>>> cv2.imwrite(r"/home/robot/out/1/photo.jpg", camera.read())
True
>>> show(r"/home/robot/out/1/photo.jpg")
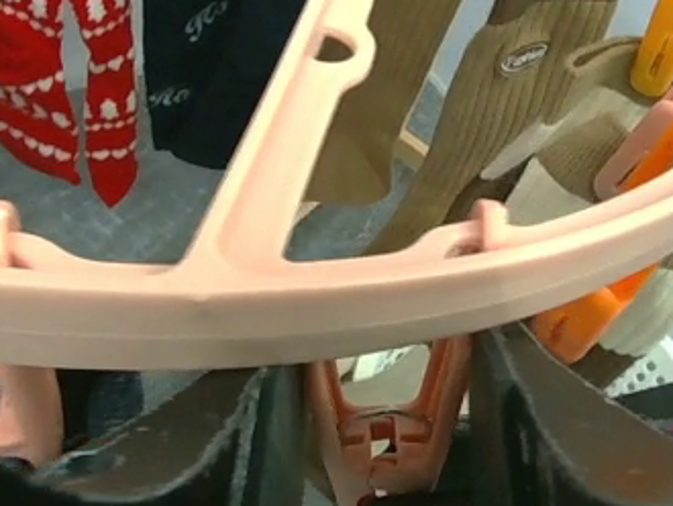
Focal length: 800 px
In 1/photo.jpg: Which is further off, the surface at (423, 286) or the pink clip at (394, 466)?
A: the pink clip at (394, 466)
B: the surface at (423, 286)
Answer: A
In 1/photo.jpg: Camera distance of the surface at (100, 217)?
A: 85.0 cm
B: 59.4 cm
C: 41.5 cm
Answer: B
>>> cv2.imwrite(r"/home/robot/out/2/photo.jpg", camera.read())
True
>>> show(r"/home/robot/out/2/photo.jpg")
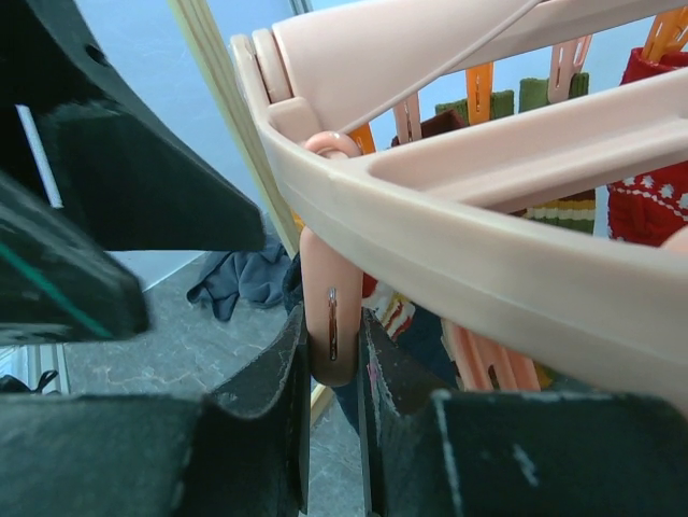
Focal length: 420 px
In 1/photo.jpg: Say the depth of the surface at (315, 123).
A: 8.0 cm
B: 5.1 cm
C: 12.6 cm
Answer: C
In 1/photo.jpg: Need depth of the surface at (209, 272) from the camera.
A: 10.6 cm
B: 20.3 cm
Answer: A
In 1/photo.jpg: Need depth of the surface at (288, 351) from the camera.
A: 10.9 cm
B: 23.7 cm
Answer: A
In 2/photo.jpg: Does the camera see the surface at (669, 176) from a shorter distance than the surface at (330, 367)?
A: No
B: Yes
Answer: A
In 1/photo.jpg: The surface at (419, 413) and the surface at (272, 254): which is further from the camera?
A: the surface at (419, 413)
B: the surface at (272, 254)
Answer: A
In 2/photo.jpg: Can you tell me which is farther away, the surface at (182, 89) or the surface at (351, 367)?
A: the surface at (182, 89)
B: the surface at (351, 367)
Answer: A
